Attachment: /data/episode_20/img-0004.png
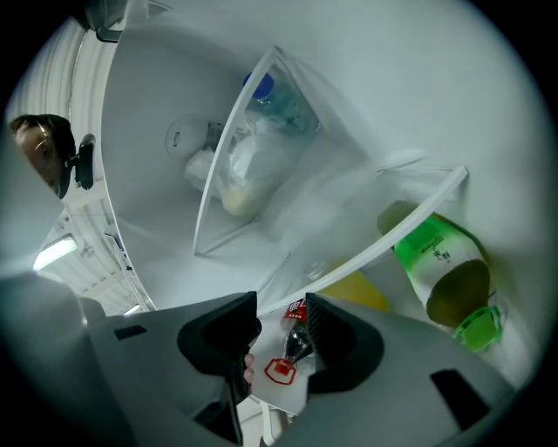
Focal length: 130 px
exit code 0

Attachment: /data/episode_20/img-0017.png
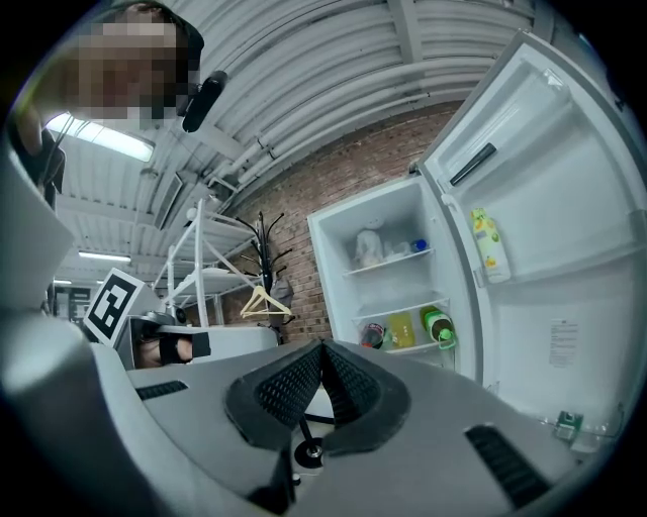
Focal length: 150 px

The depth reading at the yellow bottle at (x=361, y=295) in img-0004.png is 0.18 m.
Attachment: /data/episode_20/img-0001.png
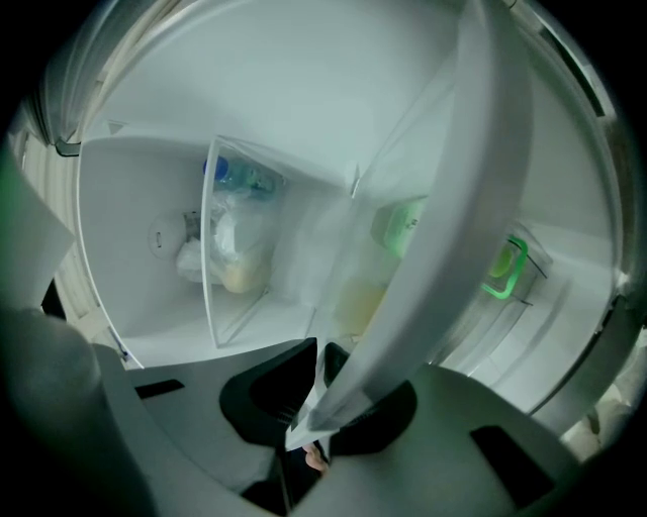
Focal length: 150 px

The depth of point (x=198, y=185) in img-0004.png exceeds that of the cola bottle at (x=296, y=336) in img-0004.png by 0.09 m.
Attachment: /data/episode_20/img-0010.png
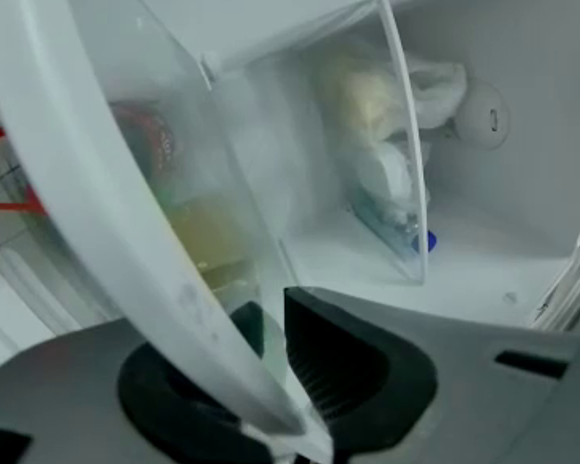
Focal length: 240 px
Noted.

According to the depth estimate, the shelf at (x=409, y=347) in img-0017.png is 0.55 m from the camera.
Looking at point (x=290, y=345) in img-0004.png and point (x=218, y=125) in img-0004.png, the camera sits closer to point (x=290, y=345) in img-0004.png.
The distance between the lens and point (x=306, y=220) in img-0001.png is 0.44 m.
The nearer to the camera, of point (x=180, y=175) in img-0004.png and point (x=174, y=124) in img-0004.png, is point (x=174, y=124) in img-0004.png.
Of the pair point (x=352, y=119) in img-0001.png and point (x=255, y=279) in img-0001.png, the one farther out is point (x=255, y=279) in img-0001.png.
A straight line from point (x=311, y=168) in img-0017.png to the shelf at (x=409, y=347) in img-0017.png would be 1.56 m long.
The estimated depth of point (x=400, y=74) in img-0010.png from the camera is 0.20 m.
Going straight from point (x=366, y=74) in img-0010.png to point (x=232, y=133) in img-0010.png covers 0.27 m.
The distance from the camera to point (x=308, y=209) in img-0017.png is 1.29 m.
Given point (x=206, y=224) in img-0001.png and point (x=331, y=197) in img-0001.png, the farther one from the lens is point (x=331, y=197) in img-0001.png.
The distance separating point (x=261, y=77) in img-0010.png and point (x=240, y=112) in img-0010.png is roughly 0.08 m.
